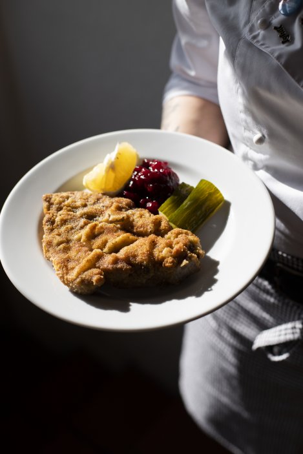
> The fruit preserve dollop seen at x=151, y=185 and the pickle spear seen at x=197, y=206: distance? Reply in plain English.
It comes to 58 millimeters.
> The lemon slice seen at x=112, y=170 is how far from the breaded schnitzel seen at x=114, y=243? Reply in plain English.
About 89 millimeters apart.
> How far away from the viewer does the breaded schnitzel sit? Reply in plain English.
Estimated at 683 millimeters.
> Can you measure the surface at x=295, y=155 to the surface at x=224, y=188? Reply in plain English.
Just about 80 millimeters.
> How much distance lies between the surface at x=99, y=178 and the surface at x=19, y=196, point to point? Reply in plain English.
About 83 millimeters apart.
